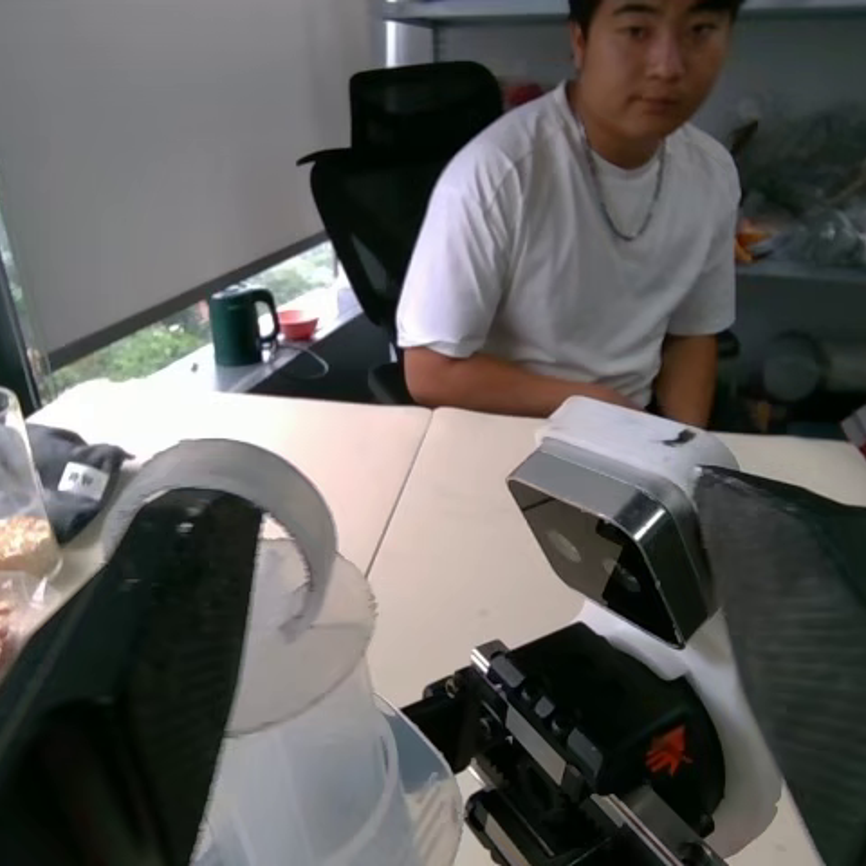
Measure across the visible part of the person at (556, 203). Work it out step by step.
Real size ≈ 41.9 cm
Edges: (431, 196), (737, 214)
Apparent size = √((737 - 431)² + (214 - 196)²) = 307 px
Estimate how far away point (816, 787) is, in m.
0.074
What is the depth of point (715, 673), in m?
0.160
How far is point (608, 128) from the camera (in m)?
0.833
